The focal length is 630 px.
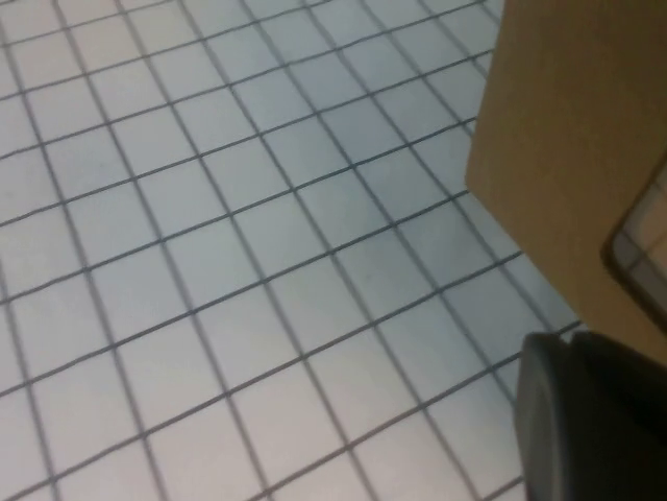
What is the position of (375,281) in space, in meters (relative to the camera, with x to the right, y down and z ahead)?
(0.028, 0.013, 0.351)

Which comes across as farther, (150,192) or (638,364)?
(150,192)

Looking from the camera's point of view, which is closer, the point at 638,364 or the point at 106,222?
the point at 638,364

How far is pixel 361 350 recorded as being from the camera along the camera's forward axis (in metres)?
0.326

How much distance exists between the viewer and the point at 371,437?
0.301 metres

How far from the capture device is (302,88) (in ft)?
1.440

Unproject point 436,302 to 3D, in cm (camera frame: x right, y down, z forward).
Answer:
(6.1, 2.5, 34.4)

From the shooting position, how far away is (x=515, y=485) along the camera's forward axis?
11.43 inches

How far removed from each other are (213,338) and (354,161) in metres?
0.149

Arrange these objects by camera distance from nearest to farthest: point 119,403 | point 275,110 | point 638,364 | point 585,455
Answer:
point 585,455 < point 638,364 < point 119,403 < point 275,110

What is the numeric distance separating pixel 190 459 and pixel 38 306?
0.119 m

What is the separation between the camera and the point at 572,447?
0.065 m

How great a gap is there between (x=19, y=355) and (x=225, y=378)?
104 mm

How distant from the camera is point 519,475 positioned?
0.293 meters

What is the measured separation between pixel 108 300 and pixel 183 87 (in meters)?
0.171

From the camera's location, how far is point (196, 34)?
0.467 metres

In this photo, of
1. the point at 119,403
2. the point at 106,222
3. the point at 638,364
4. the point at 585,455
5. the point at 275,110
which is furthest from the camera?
the point at 275,110

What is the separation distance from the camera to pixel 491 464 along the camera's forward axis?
296mm

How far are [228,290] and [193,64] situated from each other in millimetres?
191

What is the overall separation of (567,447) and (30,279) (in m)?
0.333

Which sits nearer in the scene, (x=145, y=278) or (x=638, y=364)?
(x=638, y=364)

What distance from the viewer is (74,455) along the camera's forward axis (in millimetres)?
291

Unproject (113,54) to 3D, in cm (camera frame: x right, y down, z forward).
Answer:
(-15.0, -14.4, 45.0)
